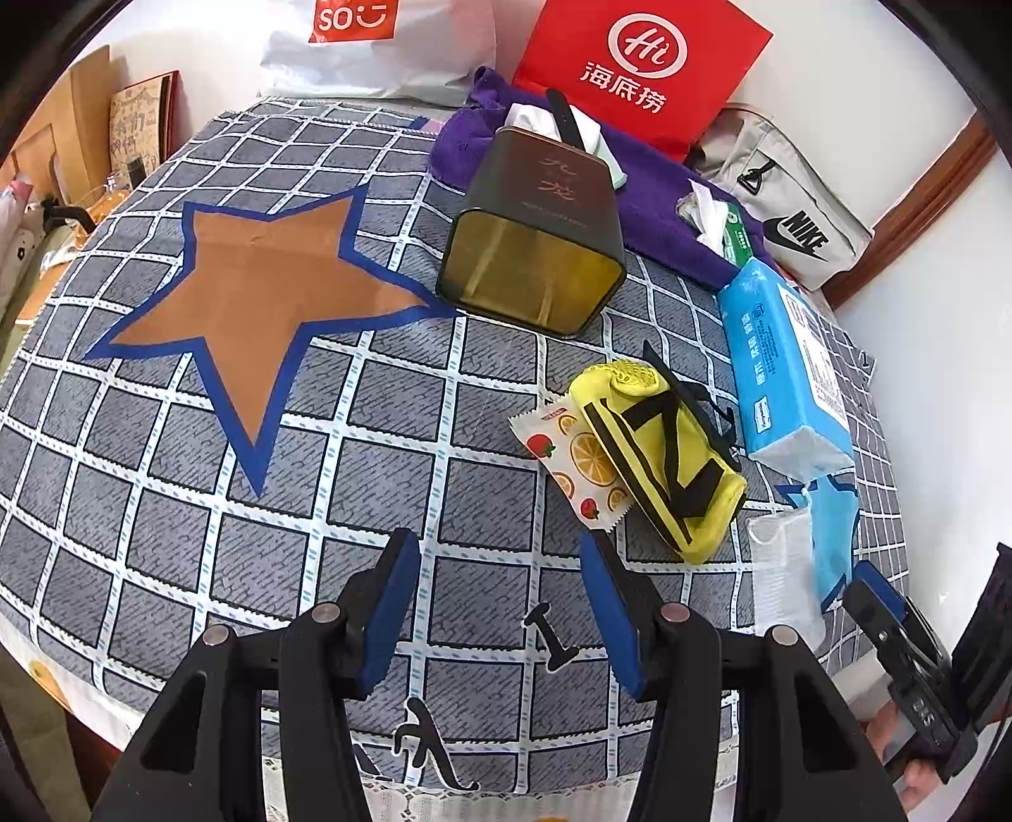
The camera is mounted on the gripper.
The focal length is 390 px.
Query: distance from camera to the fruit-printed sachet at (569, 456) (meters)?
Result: Looks like 0.163 m.
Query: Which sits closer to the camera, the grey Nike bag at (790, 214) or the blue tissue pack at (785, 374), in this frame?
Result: the blue tissue pack
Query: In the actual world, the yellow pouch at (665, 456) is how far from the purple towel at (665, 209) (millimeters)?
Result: Just about 301 mm.
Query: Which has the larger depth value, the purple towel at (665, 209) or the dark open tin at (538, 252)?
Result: Probably the purple towel.
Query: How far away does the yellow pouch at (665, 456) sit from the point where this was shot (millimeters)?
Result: 172 mm or so.
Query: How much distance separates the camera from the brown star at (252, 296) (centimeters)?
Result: The camera is 15.3 cm from the brown star at (252, 296).
